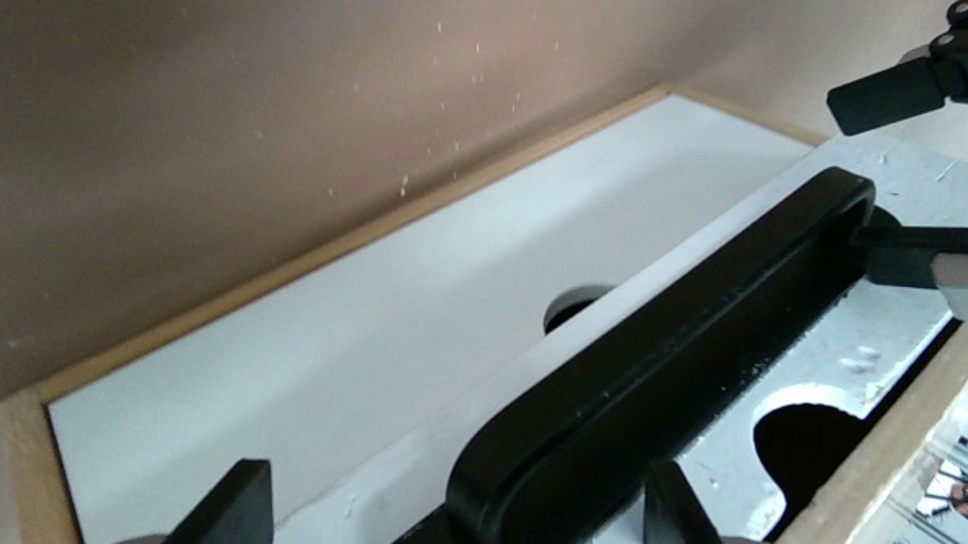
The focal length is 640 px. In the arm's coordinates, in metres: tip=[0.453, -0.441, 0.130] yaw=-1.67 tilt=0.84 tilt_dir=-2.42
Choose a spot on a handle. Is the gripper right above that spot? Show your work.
Handle: pixel (660, 359)
Where the gripper would land: (461, 474)
Offset right in the picture ≈ 0.066 m
Offset up in the picture ≈ 0.006 m
Picture right, in the arm's axes = (cos(yaw), sin(yaw)) = (cos(-1.67), sin(-1.67)) = (-0.099, -0.995)
Picture up, in the arm's axes = (-sin(yaw), cos(yaw)) = (0.995, -0.099)
Move = offset right × picture right + offset up × picture up = 0.066 × (-0.099, -0.995) + 0.006 × (0.995, -0.099) = (-0.001, -0.066) m
Goal = tip + move = (0.453, -0.441) + (-0.001, -0.066) = (0.452, -0.507) m
Length of the move = √((-0.001)² + (-0.066)²) = 0.066 m
Lined up (within 0.02 m)? 0.066 ≥ 0.02, so no
